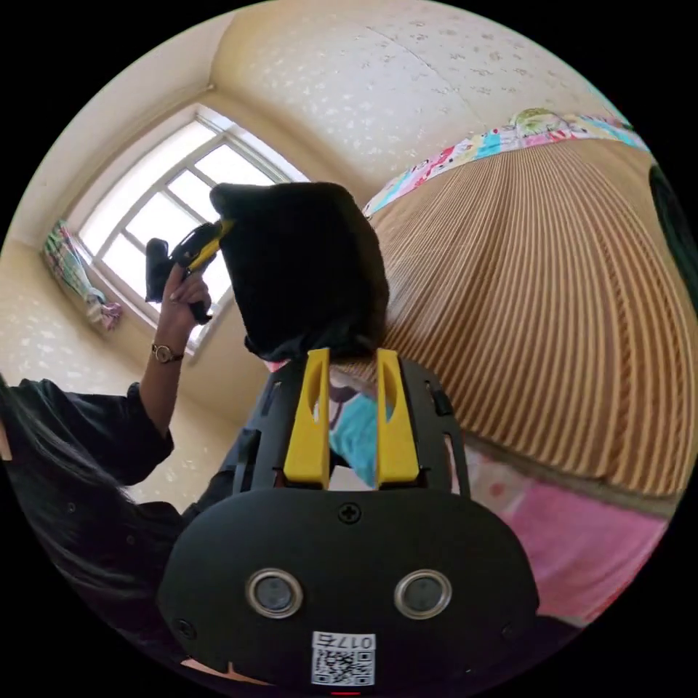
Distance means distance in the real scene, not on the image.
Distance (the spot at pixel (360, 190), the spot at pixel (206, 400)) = 234.5 cm
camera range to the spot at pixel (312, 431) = 7.2 cm
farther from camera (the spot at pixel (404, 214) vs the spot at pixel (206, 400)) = the spot at pixel (206, 400)
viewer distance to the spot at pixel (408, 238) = 40.6 cm
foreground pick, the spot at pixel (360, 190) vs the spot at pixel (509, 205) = the spot at pixel (509, 205)
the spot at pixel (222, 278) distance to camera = 145.3 cm
